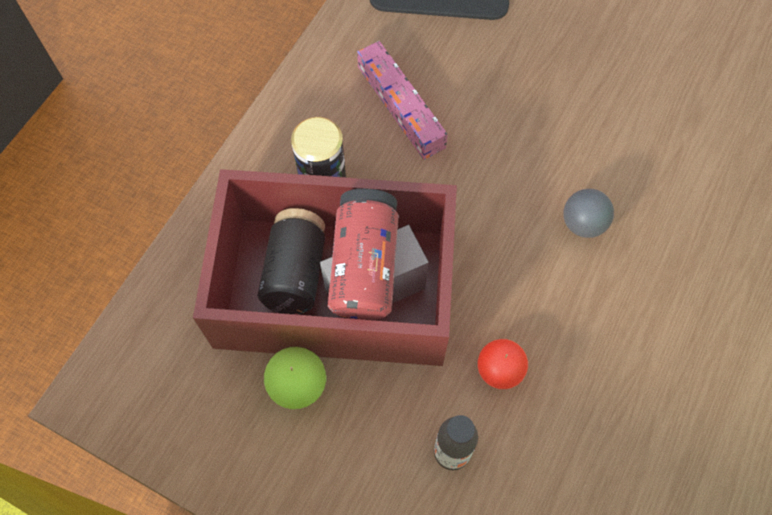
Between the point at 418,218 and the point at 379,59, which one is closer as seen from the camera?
the point at 418,218

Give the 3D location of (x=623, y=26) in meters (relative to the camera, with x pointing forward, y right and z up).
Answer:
(1.284, 0.369, 0.359)

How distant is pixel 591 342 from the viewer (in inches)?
42.44

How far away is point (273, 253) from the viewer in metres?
1.047

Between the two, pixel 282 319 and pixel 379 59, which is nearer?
pixel 282 319

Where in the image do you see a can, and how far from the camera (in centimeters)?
(318, 148), 105.6 centimeters

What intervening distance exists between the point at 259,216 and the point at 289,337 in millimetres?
207

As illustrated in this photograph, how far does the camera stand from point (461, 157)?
1191 millimetres

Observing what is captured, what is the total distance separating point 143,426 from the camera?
1036 millimetres

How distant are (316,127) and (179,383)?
37.2cm

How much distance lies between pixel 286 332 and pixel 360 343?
0.090m

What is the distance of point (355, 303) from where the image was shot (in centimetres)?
94.1

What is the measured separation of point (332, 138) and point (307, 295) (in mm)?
206

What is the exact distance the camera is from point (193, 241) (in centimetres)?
113.8

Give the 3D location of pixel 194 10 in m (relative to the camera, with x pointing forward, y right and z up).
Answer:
(2.446, -0.568, 0.729)

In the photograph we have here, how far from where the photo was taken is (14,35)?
6.880 feet

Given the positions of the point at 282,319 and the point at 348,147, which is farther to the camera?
the point at 348,147

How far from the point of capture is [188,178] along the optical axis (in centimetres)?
221.8
